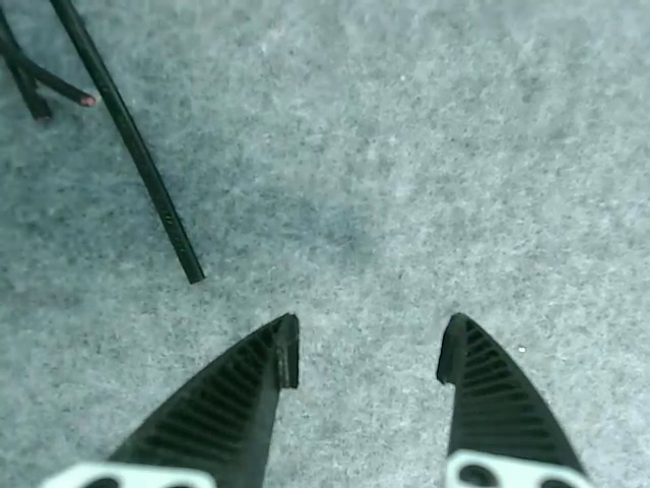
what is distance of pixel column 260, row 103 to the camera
~5.7 inches
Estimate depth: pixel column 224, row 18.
~5.5 inches
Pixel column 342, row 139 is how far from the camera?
~5.8 inches
